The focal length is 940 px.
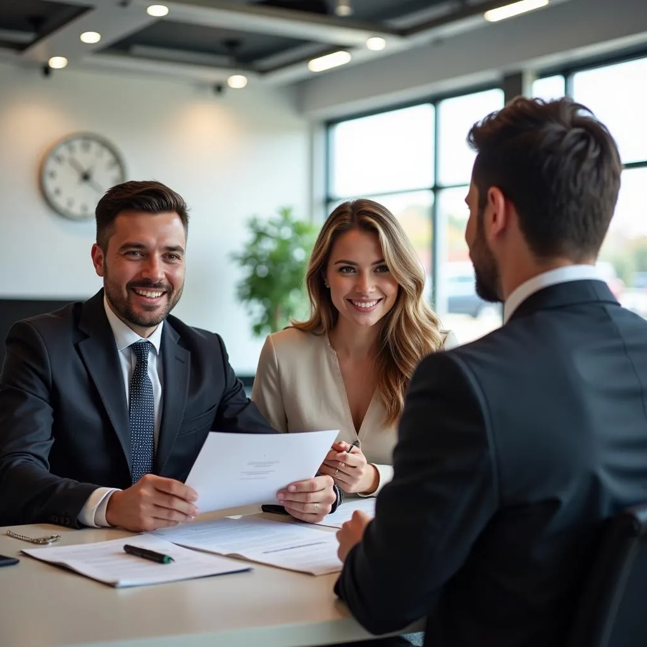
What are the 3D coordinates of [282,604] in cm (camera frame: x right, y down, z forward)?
(-6, 42, 140)

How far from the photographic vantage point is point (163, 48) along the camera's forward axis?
8.23 m

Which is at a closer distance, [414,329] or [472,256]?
[472,256]

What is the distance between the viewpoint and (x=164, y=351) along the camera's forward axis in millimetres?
2470

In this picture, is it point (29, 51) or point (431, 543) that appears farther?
point (29, 51)

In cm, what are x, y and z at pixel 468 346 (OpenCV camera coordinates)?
(20, 3, 125)

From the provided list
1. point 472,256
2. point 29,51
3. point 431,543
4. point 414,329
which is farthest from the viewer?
point 29,51

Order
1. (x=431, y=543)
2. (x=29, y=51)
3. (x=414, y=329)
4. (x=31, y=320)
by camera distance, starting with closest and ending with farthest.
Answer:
(x=431, y=543), (x=31, y=320), (x=414, y=329), (x=29, y=51)

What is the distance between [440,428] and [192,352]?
57.3 inches

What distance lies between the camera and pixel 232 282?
29.9ft

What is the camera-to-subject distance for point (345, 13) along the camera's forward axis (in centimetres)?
667

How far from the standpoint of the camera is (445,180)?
327 inches

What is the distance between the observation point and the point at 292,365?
2.91m

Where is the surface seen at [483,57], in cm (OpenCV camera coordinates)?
(126, -210, 737)

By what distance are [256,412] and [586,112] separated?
1.50m

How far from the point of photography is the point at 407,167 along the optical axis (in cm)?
867

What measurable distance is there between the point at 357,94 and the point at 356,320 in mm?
6211

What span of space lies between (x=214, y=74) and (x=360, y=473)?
6.79 meters

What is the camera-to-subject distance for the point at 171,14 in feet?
20.6

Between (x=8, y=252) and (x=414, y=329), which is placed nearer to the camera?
(x=414, y=329)

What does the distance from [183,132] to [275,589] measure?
7.84m

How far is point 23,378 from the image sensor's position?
7.32 feet

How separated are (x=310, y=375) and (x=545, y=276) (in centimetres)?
162
